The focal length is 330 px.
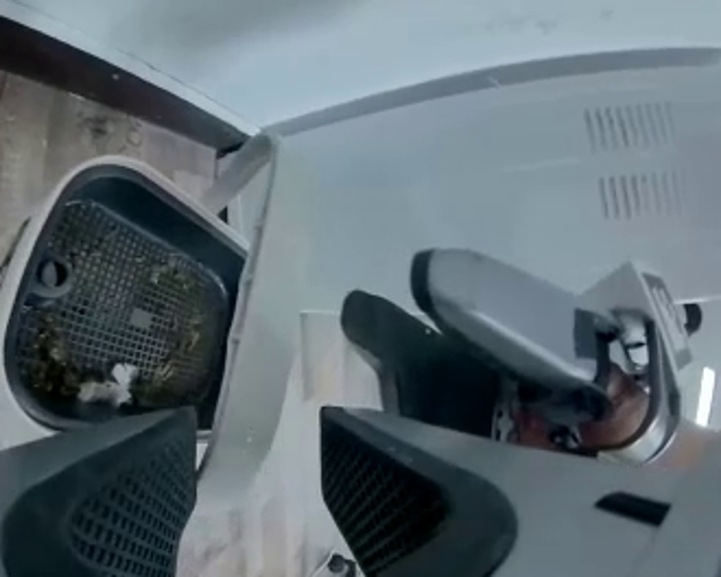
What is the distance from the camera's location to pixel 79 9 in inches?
5.69

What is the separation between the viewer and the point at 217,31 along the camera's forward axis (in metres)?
0.232

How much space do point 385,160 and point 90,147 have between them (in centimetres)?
36.6

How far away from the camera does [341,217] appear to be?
446 millimetres

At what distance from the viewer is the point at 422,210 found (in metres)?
0.416

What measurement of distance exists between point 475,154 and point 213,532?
69.2 cm

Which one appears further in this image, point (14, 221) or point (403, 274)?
point (403, 274)

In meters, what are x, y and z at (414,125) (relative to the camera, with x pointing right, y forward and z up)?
(0.077, 0.407, 0.205)

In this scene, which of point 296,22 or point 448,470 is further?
point 296,22

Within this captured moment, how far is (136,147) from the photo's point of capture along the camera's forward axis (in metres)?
0.325

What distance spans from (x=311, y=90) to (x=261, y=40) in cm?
11.9

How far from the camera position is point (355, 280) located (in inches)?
17.69

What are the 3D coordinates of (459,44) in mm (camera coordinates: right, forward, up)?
(125, 318, 258)

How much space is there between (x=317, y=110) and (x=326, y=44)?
0.142 m

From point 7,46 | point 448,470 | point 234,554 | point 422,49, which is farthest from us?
point 234,554

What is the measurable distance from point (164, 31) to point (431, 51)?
28.1 centimetres

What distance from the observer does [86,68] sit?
0.205 metres

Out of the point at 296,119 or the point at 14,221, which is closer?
the point at 14,221

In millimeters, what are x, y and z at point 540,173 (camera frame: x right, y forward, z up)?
(215, 374, 126)

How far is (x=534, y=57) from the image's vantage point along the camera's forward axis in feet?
1.140

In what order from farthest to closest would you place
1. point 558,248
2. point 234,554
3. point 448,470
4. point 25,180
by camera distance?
point 234,554 > point 558,248 > point 25,180 > point 448,470

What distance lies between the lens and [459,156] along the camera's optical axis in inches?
15.65

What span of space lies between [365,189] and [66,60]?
0.380 m
